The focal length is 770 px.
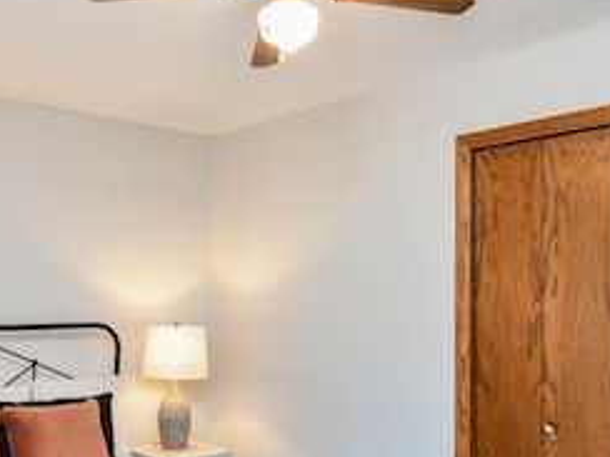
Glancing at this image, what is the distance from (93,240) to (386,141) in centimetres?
166

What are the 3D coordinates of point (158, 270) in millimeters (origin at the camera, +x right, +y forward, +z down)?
(-845, 4393, 253)

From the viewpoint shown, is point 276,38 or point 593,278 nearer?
point 276,38

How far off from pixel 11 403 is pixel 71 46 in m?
1.57

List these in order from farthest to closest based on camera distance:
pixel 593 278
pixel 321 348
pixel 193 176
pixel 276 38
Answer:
pixel 193 176
pixel 321 348
pixel 593 278
pixel 276 38

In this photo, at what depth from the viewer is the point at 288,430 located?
4077mm

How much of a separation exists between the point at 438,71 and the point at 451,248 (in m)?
0.78

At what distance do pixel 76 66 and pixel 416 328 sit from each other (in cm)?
189

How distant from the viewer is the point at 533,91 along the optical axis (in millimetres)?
3159

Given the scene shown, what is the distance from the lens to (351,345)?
378cm

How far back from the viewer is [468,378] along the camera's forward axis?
3243mm

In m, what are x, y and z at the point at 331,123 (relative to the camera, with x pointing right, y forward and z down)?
(0.13, 3.96, -0.52)

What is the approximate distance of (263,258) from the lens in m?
4.31

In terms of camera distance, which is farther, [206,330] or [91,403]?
[206,330]

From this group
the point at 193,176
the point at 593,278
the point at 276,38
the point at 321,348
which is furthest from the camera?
the point at 193,176

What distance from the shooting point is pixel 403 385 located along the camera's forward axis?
3530mm

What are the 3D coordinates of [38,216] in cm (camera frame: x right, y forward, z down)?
(-137, 393, -6)

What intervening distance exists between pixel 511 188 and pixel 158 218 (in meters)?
2.08

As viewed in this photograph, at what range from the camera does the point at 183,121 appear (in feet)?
14.3

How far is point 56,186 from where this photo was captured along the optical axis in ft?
13.2

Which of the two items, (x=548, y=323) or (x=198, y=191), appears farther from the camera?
(x=198, y=191)

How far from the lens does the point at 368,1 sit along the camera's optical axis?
212cm

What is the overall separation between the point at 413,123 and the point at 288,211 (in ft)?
3.00
